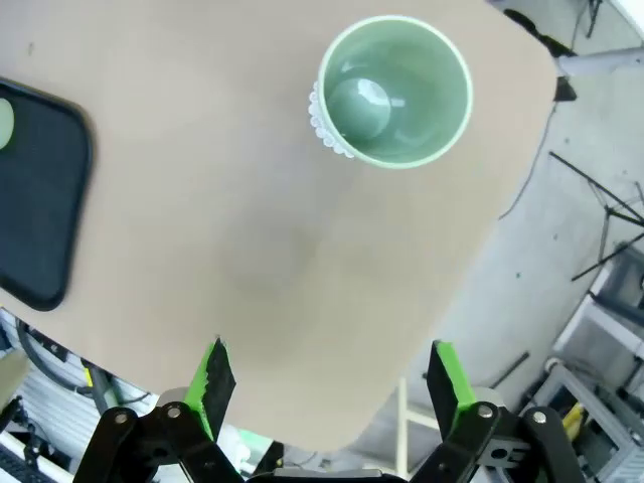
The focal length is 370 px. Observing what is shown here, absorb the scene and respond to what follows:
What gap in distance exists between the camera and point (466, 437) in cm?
8.3

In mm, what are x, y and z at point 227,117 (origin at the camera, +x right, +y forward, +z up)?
(-95, 328, 130)

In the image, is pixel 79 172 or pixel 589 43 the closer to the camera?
pixel 79 172

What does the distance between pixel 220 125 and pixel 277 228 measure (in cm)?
11.8

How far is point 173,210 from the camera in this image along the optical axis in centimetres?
35.3

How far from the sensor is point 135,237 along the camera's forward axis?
0.360 metres

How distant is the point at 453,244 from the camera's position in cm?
37.8

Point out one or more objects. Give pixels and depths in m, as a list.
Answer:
- tray [40, 201]: 0.334 m

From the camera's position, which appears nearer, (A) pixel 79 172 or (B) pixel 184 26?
(B) pixel 184 26

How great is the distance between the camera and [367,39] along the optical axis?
199mm

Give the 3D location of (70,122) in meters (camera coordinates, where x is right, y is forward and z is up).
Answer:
(-0.277, 0.310, 0.140)

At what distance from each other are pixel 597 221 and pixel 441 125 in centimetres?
158.6

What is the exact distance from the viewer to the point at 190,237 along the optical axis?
0.363 meters

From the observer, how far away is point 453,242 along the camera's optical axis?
1.239 ft

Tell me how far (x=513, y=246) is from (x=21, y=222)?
4.933 ft

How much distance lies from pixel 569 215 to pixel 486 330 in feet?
2.010

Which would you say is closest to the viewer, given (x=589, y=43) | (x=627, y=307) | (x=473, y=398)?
(x=473, y=398)

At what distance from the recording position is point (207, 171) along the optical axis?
0.343 meters
